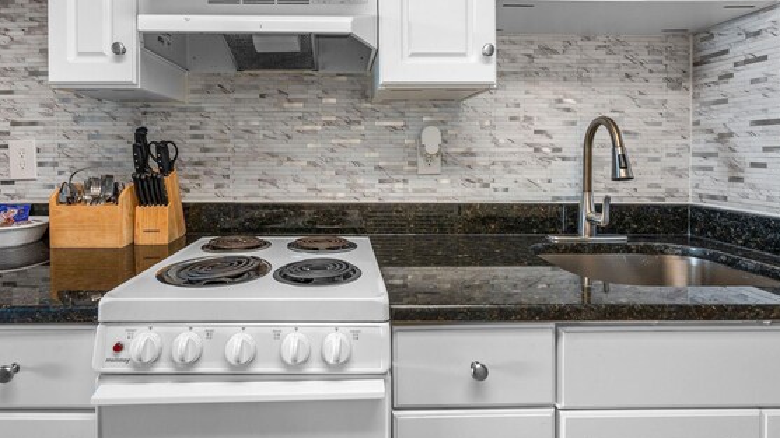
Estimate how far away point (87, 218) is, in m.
1.40
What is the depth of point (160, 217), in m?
1.44
